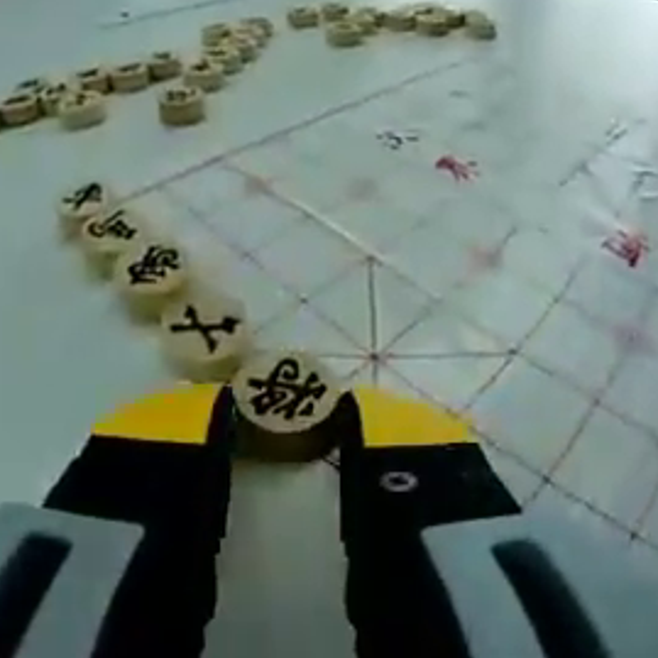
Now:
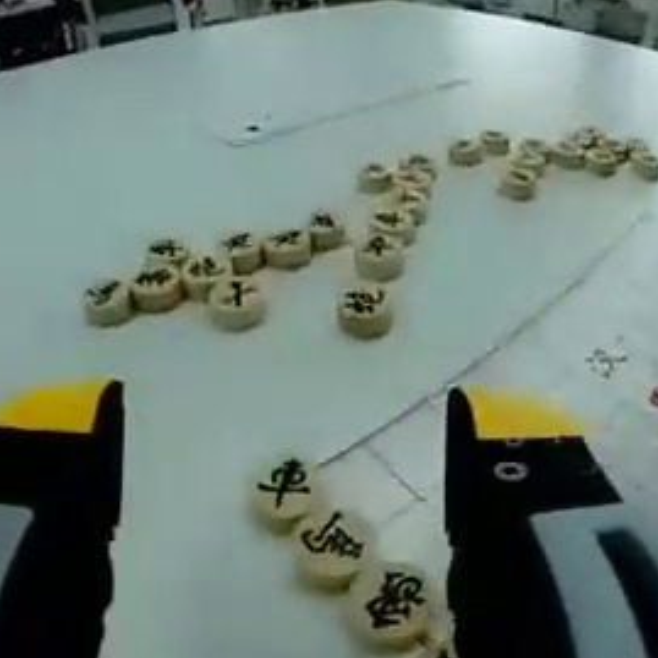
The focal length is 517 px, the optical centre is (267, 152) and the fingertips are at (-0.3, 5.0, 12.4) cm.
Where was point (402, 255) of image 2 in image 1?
[224, 76]
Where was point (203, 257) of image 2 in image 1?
[58, 83]
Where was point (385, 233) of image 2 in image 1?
[211, 61]
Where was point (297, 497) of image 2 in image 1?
[91, 205]
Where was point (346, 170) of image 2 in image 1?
[196, 31]
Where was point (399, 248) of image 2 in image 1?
[222, 70]
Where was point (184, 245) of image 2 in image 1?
[46, 80]
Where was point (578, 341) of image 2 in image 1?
[372, 126]
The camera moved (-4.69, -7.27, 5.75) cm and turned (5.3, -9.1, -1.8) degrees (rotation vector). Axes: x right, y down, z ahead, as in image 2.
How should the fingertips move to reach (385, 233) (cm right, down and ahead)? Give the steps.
In image 1: (211, 61)
Lens distortion: small
Corrected for the turn = (211, 61) rotated by (-5.3, 9.1, 1.8) degrees = (296, 110)
Disparity in y = 110 - 233 = -123 px
Pixels from centre = 110 - 152 = -42 px
Depth = (focal length * move down - pixels from centre * move ahead) / disparity = (517 * (-7.27) - (-42) * 5.75) / (-123) = (-3758.59 - (-241.5)) / (-123) = -3517.09 / (-123) = 28.6 cm
Right of the camera ~ 6.7 cm
Down from the camera ~ 4.6 cm
Offset = (right, down, depth) - fingertips = (6.7, 4.6, 28.6) - (-0.3, 5.0, 12.4) = (7.0, -0.4, 16.2) cm
Between the fingers? no
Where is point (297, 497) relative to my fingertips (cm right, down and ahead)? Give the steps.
In image 1: (91, 205)
Lens distortion: too large to triangulate
Estimated depth ~ 13.6 cm
Right of the camera ~ 0.9 cm
Down from the camera ~ 10.9 cm
Offset = (right, down, depth) - fingertips = (0.9, 10.9, 13.6) - (-0.3, 5.0, 12.4) = (1.2, 5.9, 1.2) cm
Between the fingers? no
